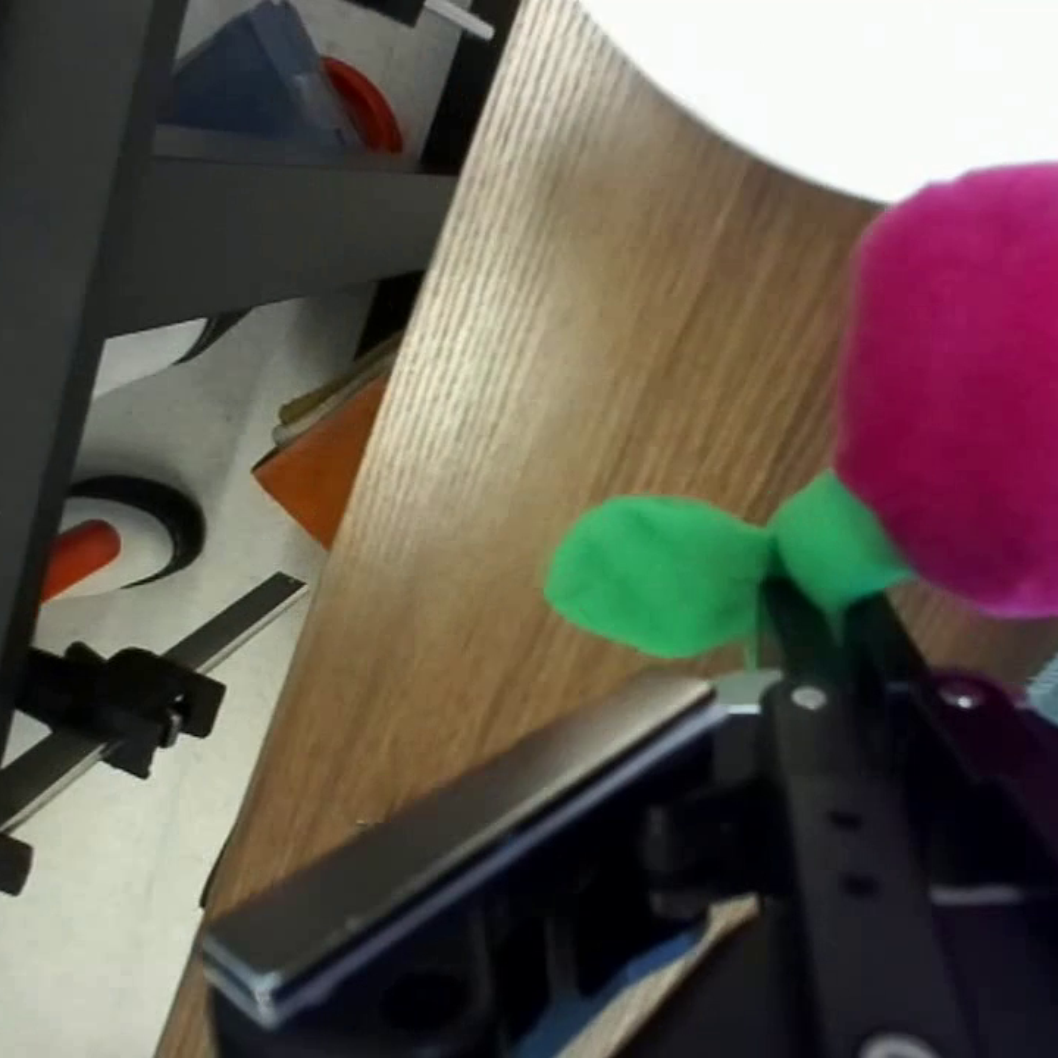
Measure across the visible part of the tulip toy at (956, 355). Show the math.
True size ~ 5.5 cm
Opposite edges: (907, 198), (1039, 616)
Size in pixels = sqrt((1039 - 907)**2 + (616 - 198)**2) = 438 px
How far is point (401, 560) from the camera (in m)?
0.312
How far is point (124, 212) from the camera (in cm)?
27.3
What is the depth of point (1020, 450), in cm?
12.6
